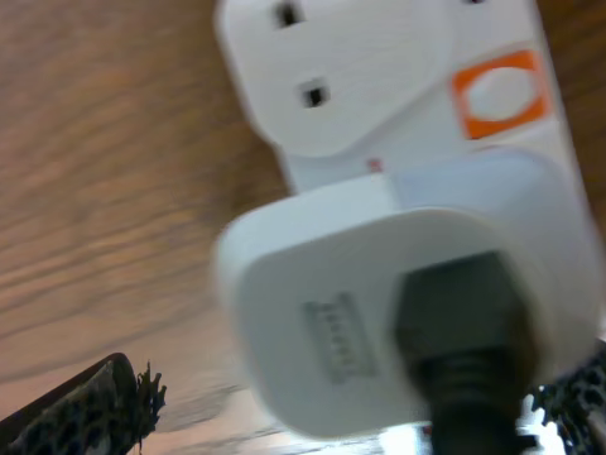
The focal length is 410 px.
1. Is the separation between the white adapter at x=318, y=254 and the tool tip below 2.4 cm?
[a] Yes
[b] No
[b]
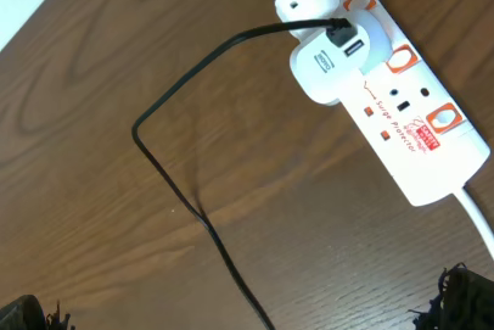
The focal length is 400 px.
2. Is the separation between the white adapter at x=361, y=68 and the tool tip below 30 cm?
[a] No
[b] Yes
[b]
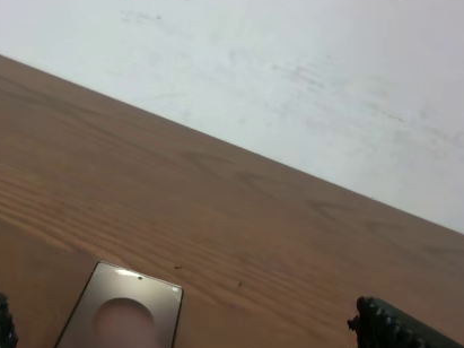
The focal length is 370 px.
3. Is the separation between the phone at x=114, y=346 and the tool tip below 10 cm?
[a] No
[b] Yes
[a]
